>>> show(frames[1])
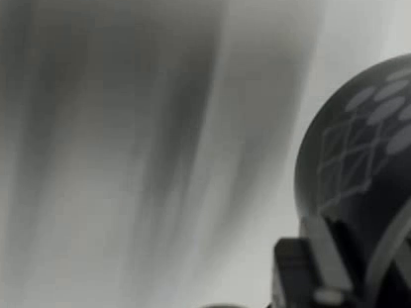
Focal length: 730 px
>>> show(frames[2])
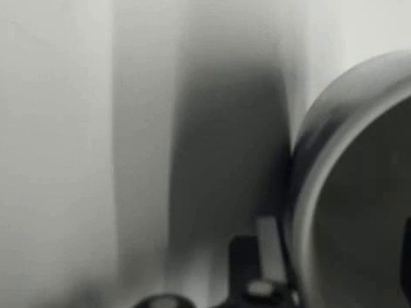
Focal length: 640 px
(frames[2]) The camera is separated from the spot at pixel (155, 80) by 0.16 m.
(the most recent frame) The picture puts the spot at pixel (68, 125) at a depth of 0.13 m.
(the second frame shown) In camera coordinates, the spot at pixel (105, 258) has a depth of 0.14 m.
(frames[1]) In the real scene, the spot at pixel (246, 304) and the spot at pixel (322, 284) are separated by 0.15 m, point to point.
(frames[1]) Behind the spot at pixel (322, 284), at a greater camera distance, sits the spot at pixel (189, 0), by 0.08 m.
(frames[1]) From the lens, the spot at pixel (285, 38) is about 0.25 m away.
